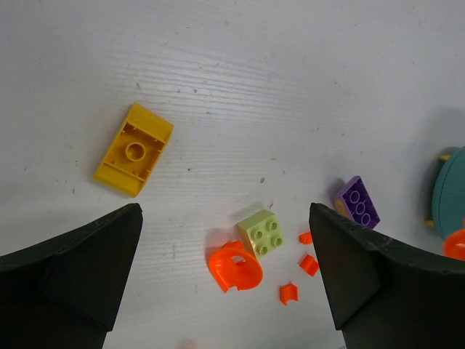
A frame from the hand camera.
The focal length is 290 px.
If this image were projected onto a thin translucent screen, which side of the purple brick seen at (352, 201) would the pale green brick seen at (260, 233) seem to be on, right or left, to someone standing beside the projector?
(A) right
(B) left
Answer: B
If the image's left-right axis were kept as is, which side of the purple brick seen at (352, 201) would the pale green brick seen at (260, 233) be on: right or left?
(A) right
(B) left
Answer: B
